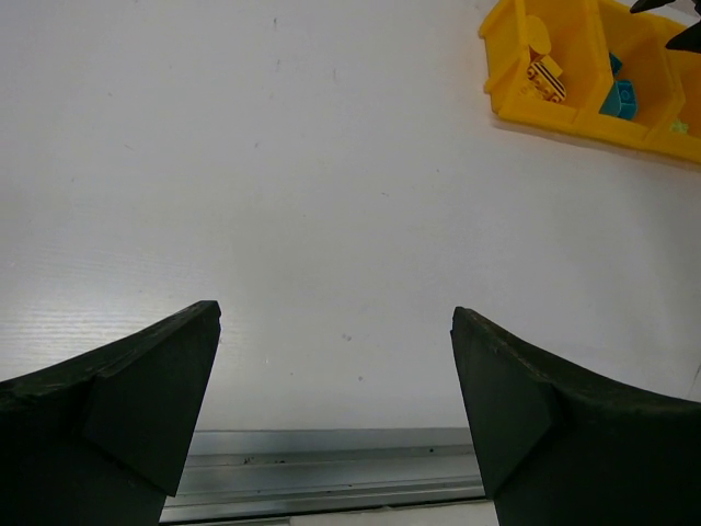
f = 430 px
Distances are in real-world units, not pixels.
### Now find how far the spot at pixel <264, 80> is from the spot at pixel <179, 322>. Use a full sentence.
The distance from the spot at pixel <179, 322> to the spot at pixel <264, 80> is 397 mm.

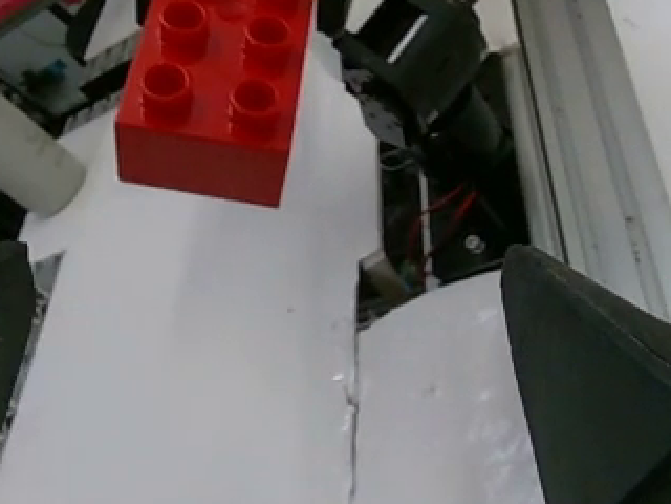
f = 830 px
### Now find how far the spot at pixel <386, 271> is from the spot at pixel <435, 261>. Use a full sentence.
The distance from the spot at pixel <435, 261> to the spot at pixel <386, 271> is 41 mm.

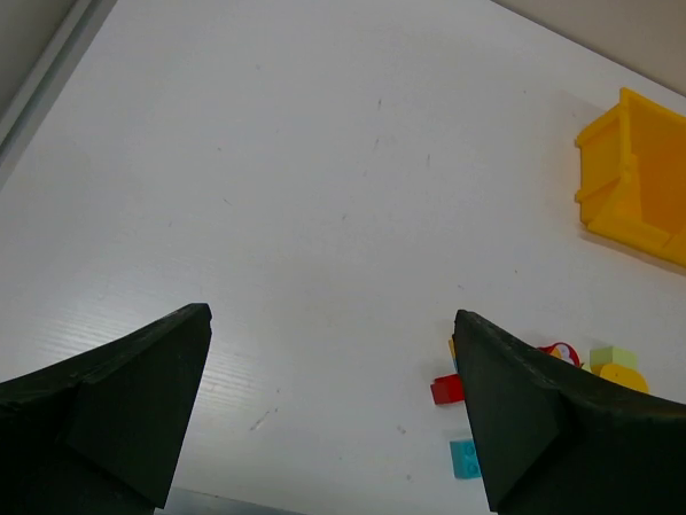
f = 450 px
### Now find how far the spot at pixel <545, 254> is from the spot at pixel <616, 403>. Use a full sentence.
The distance from the spot at pixel <616, 403> to the spot at pixel <545, 254> is 493 mm.

